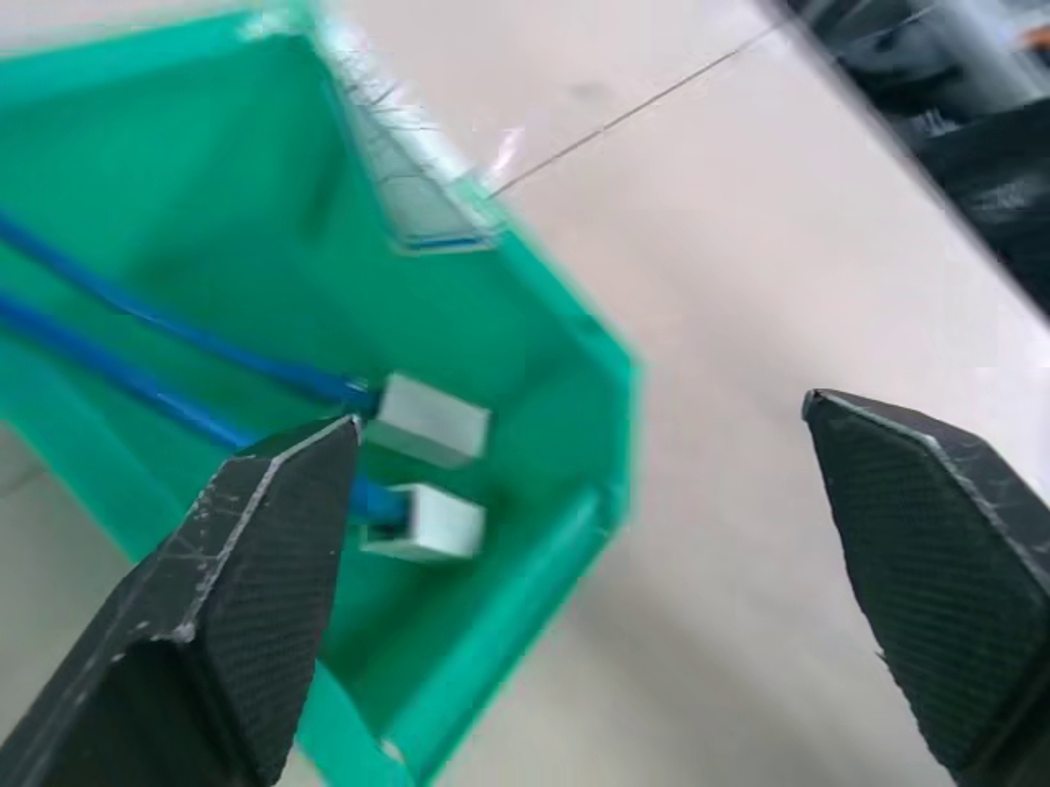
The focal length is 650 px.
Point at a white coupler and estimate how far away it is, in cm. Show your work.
Pixel: (424, 522)
Opposite edges: (416, 562), (431, 488)
Apparent size = sqrt((431 - 416)^2 + (562 - 488)^2) = 76 px
True size ≈ 2.3 cm
Depth = focal length * true size / apparent size = 650 * 2.3 / 76 = 19.7 cm
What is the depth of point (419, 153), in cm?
18.3
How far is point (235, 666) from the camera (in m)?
0.061
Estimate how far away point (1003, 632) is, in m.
0.060
